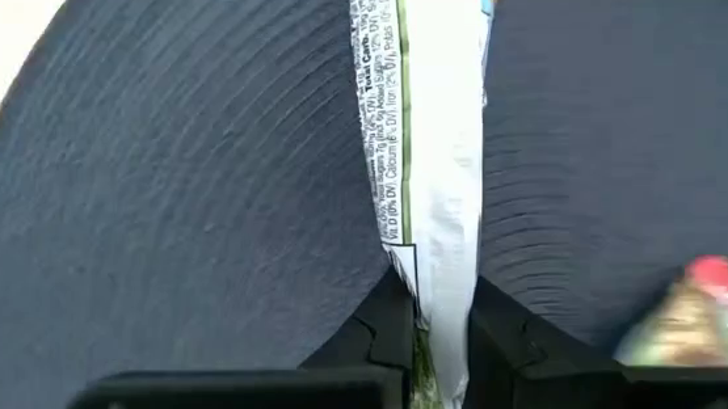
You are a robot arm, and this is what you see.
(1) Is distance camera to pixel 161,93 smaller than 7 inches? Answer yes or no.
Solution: yes
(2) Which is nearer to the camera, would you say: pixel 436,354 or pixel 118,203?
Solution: Looks like pixel 436,354.
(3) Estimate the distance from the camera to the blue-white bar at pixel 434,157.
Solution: Its depth is about 3.1 inches.
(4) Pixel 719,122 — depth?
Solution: Roughly 5.5 inches from the viewpoint.
